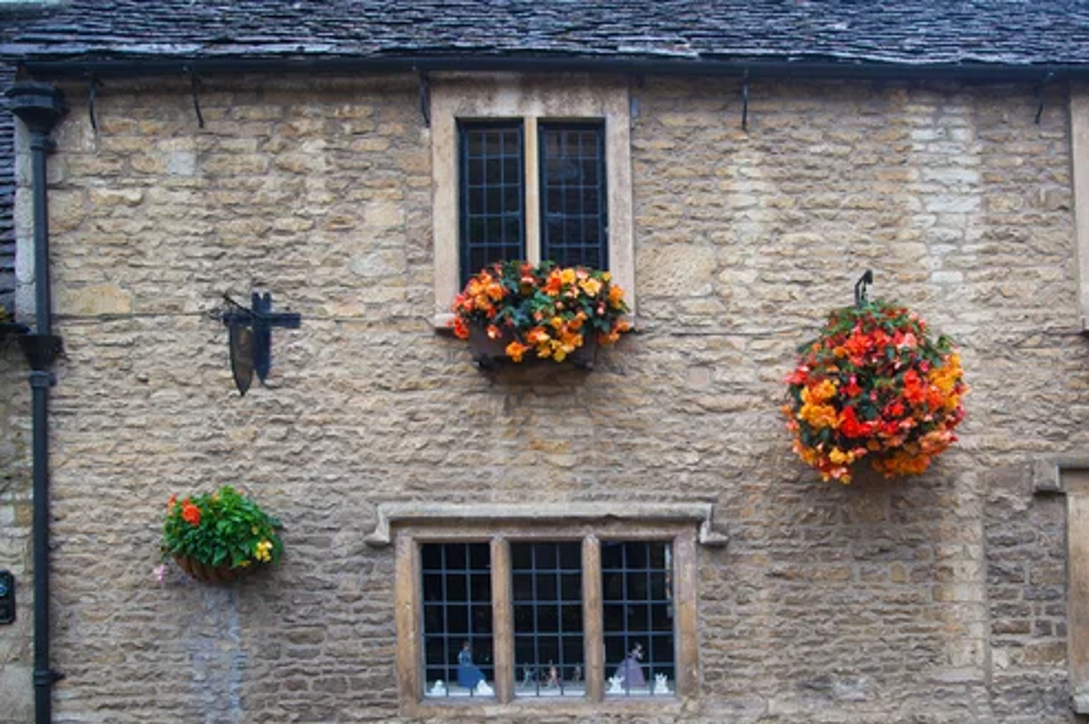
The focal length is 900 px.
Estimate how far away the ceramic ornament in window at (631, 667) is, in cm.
684.8
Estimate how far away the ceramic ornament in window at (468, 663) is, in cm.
684.2
